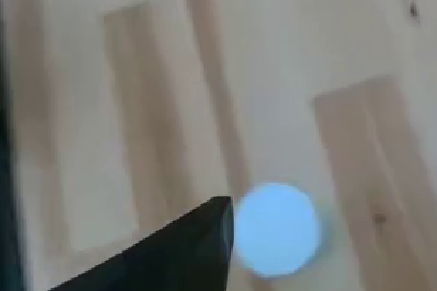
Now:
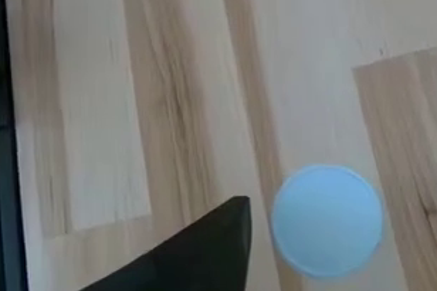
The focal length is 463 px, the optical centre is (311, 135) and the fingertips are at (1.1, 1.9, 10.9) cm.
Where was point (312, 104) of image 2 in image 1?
[276, 129]
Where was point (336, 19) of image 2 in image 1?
[295, 54]
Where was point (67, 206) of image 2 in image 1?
[65, 230]
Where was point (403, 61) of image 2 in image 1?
[353, 89]
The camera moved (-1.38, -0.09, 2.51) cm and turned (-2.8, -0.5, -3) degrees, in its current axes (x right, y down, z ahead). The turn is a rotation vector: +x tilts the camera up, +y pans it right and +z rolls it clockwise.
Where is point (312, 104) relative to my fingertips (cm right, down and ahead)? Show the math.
Match in image 1: (276, 129)
Lens distortion: small
With the camera's turn undone = (276, 129) rotated by (2.8, 0.5, 3) degrees = (281, 105)
Disparity in x = 281 − 312 = -31 px
Pixels from centre = 281 − 311 = -30 px
Depth = (focal length × move right − pixels from centre × move ahead) / disparity = (463 × (-1.38) − (-30) × 2.51) / (-31) = (-638.94 − (-75.3)) / (-31) = -563.64 / (-31) = 18.2 cm
Right of the camera = (x − centre x) × depth / focal length = (312 − 311) × 18.2 / 463 = 0.0 cm
Down from the camera = (y − centre y) × depth / focal length = (104 − 135) × 18.2 / 463 = -1.2 cm
Offset = (right, down, depth) − fingertips = (0.0, -1.2, 18.2) − (1.1, 1.9, 10.9) = (-1.1, -3.1, 7.3) cm
Between the fingers? no
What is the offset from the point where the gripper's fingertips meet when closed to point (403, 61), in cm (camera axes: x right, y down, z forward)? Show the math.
Match in image 1: (353, 89)
Lens distortion: small
With the camera's turn undone = (353, 89) rotated by (2.8, 0.5, 3) degrees = (360, 68)
Disparity in x = 360 − 403 = -43 px
Pixels from centre = 360 − 311 = 49 px
Depth = (focal length × move right − pixels from centre × move ahead) / disparity = (463 × (-1.38) − 49 × 2.51) / (-43) = (-638.94 − 122.99) / (-43) = -761.93 / (-43) = 17.7 cm
Right of the camera = (x − centre x) × depth / focal length = (403 − 311) × 17.7 / 463 = 3.5 cm
Down from the camera = (y − centre y) × depth / focal length = (61 − 135) × 17.7 / 463 = -2.8 cm
Offset = (right, down, depth) − fingertips = (3.5, -2.8, 17.7) − (1.1, 1.9, 10.9) = (2.4, -4.7, 6.8) cm
Between the fingers? no
